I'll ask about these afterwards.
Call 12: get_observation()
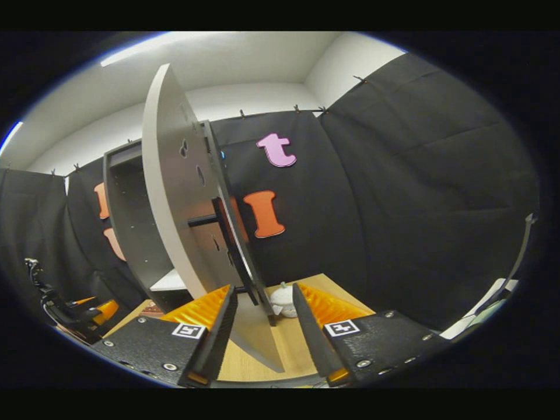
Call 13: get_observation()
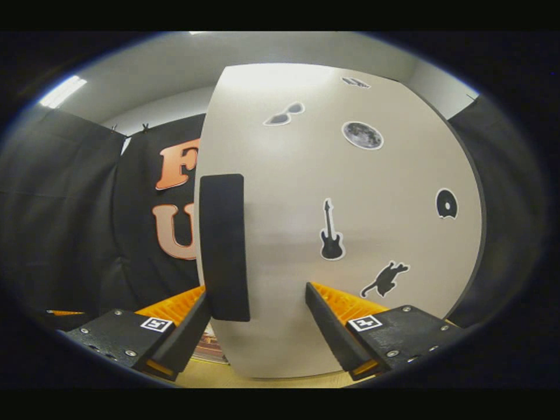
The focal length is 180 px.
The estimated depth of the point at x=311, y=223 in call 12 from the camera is 0.995 metres.
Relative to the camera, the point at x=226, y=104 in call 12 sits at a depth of 1.053 metres.
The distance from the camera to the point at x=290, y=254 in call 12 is 0.983 metres.
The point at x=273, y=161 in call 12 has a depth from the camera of 0.986 metres.
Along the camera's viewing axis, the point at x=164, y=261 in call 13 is 0.779 metres out.
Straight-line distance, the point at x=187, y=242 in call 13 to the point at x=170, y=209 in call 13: 0.219 metres.
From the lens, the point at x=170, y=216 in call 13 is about 0.779 metres away.
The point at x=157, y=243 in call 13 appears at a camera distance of 0.762 metres.
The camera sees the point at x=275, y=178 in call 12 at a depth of 0.983 metres.
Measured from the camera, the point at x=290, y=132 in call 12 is 1.006 metres away.
